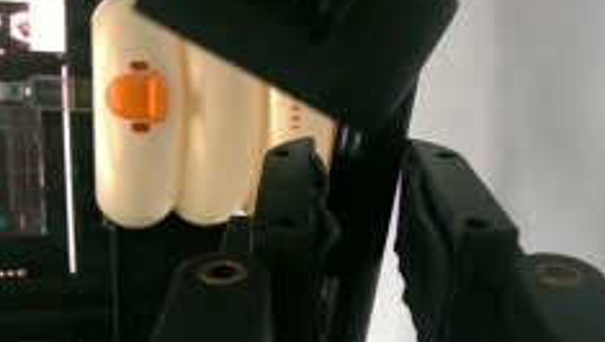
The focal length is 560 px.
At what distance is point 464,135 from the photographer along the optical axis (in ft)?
0.527

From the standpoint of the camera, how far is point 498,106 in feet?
0.482

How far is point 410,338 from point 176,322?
0.144 m

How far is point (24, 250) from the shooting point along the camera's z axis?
5.369ft

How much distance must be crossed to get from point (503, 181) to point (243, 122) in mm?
114

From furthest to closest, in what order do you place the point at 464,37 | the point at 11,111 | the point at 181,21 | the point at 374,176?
the point at 11,111, the point at 464,37, the point at 374,176, the point at 181,21

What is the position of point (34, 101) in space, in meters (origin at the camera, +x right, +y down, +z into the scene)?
(-0.605, -0.155, 1.295)

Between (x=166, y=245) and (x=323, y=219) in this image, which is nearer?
(x=323, y=219)

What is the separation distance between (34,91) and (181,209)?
1.190m

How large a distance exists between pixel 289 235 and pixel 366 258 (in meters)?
0.027

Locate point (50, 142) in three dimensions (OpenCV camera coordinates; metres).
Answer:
(-0.707, -0.077, 1.597)

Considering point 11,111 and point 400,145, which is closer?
point 400,145

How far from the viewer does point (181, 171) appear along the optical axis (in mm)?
231

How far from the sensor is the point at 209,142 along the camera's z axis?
225 mm

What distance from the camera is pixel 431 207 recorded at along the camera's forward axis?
9.0 centimetres

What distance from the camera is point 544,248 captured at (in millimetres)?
131

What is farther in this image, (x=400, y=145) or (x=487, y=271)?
(x=400, y=145)

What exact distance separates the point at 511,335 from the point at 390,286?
14.2 centimetres

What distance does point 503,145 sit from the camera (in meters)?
0.145

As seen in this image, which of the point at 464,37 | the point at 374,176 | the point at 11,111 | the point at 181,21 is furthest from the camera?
the point at 11,111

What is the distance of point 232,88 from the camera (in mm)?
224

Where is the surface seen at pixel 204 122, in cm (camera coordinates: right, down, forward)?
(-3.8, -1.9, 22.2)

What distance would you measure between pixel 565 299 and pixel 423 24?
0.040 meters
